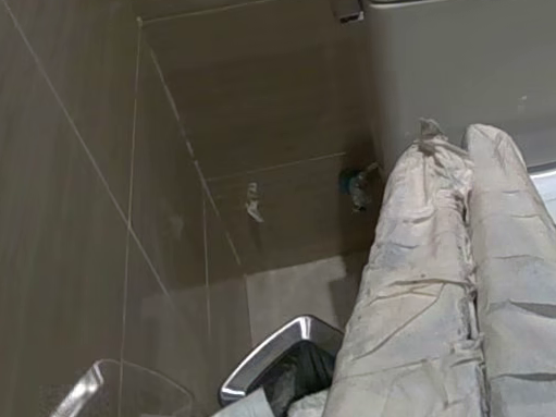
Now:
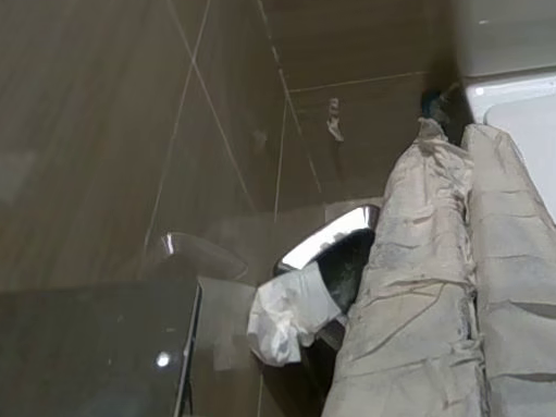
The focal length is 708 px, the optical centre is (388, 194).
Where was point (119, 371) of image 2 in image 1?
out of view
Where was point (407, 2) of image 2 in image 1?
[322, 92]
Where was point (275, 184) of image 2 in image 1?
[204, 290]
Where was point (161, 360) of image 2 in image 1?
out of view
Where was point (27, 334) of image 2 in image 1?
out of view
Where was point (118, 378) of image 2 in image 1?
out of view
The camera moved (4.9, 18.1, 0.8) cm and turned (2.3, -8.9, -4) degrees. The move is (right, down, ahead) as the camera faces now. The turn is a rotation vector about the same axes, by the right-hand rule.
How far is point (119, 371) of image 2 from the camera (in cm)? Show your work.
Same point in image 1: out of view, so can't triangulate
Depth by eye ≈ 31.1 cm
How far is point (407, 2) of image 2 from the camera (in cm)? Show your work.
Same point in image 1: (322, 92)
Lens distortion: small
Corrected for the turn = (322, 92) rotated by (-2.3, 8.9, 4) degrees = (438, 121)
Shift in y = 121 − 2 = 119 px
Pixels from centre = 121 − 194 = -73 px
Depth = (focal length × move down − pixels from centre × move ahead) ÷ shift = (708 × 18.1 − (-73) × 0.8) ÷ 119 = (12814.8 − (-58.4)) ÷ 119 = 12873.2 ÷ 119 = 108.2 cm
